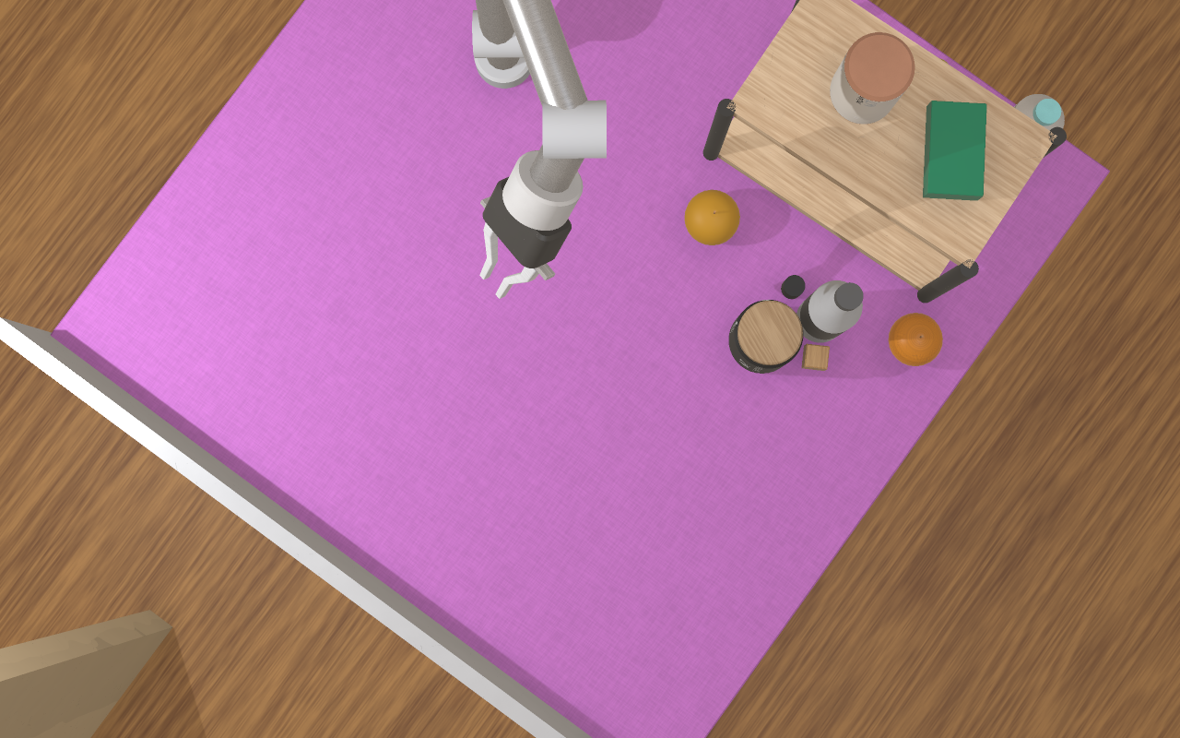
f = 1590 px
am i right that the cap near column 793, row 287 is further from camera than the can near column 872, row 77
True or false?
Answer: true
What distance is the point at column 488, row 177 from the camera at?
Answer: It's roughly 2.00 metres from the lens.
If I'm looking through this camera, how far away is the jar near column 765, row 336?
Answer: About 1.88 metres.
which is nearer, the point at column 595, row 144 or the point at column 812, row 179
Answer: It looks like the point at column 595, row 144 is nearer.
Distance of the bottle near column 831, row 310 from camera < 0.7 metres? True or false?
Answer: false
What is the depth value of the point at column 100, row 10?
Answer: Maybe 2.64 metres.
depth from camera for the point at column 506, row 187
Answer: Estimated at 1.60 metres.
